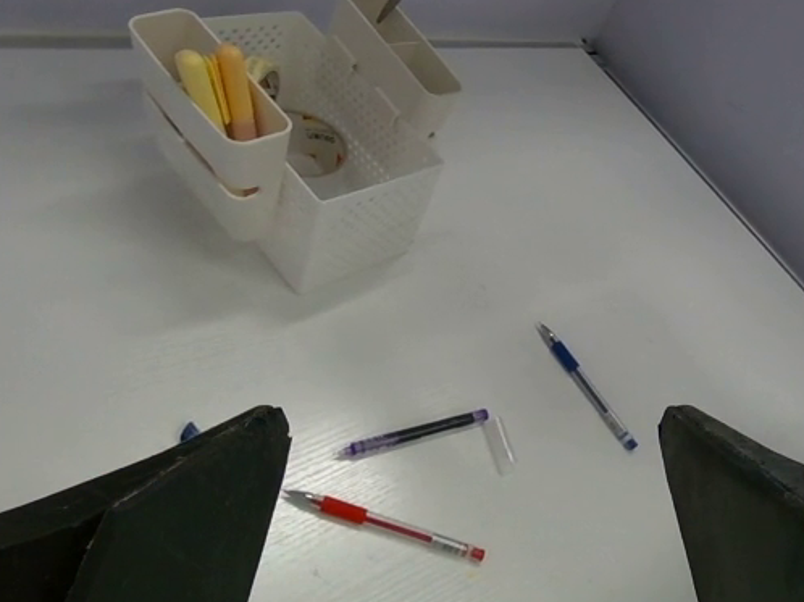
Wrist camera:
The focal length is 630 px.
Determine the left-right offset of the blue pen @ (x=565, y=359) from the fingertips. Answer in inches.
2.6 inches right.
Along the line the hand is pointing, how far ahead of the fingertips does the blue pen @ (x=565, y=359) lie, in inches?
10.3 inches.
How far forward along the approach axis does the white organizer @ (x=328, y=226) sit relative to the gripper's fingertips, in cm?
26.0 centimetres.
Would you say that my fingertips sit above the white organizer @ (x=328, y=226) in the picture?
No.
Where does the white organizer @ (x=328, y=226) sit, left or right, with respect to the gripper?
Left.
